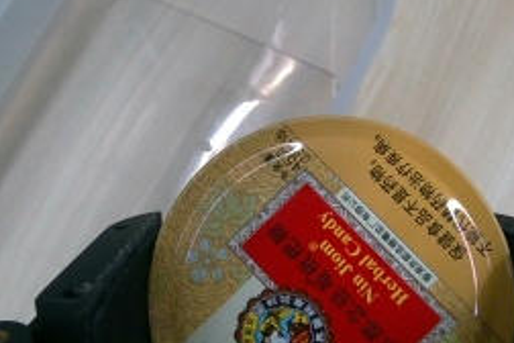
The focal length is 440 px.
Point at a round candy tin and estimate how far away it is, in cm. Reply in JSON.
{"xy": [333, 299], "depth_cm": 8.0}
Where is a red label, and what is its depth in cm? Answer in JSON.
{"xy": [309, 250], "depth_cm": 8.0}
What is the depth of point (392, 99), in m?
0.254
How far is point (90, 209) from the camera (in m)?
0.256
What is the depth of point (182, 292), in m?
0.081
